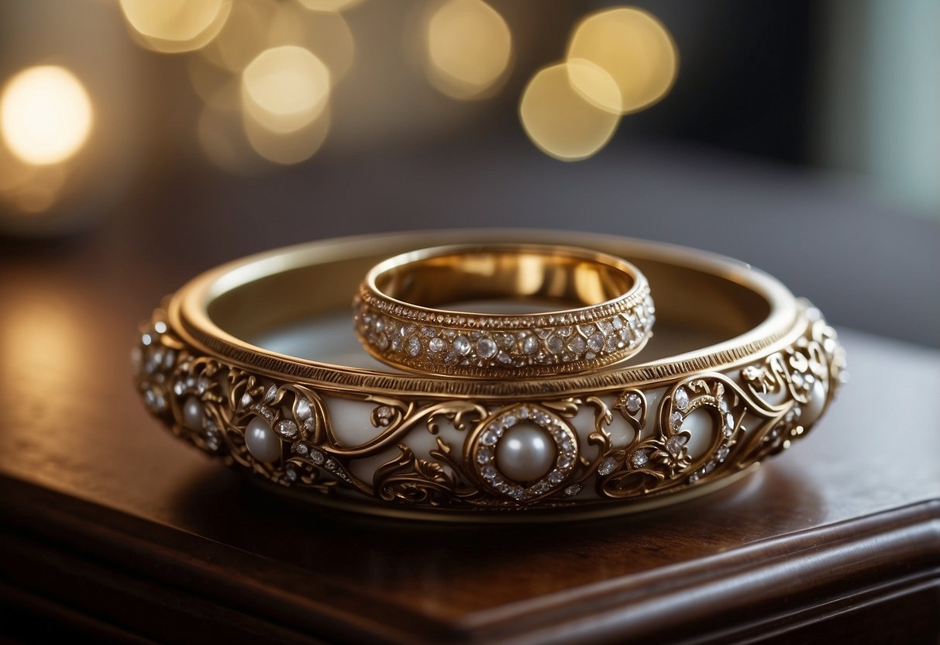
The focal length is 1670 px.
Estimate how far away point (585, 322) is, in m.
0.152
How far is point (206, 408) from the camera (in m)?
0.155
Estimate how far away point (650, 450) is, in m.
0.148
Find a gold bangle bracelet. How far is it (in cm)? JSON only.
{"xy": [484, 427], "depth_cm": 14.4}
